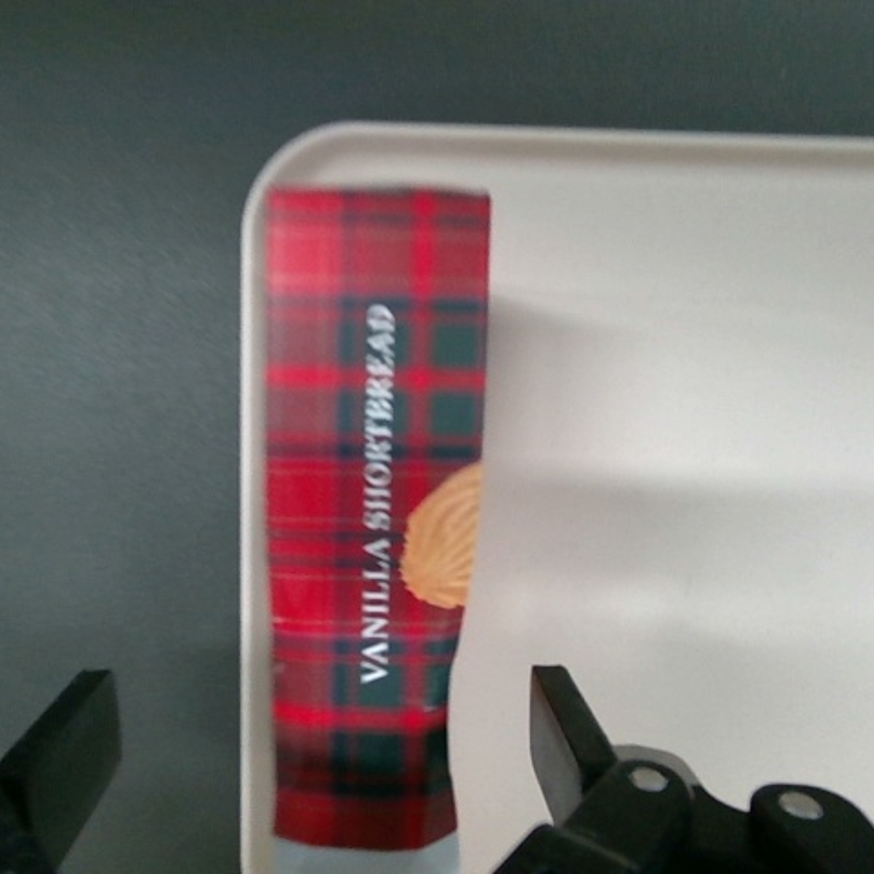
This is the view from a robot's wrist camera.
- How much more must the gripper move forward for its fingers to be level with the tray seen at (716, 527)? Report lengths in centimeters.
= 8.2
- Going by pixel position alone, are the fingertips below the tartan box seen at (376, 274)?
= yes
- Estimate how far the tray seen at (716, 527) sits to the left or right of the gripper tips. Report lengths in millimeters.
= 132 to the right
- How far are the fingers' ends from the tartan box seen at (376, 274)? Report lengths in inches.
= 3.6
